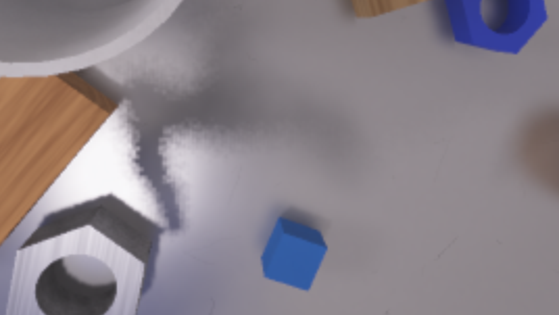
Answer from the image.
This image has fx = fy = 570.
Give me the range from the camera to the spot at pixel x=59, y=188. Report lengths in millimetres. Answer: 216 mm
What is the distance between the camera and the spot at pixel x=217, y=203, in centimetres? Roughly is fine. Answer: 22 cm
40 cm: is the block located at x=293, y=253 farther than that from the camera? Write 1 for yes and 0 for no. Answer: 0
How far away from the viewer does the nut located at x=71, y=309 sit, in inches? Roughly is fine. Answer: 9 in
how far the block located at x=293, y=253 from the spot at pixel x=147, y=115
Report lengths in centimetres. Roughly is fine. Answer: 7 cm
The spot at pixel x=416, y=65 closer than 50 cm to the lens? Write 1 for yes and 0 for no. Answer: 1
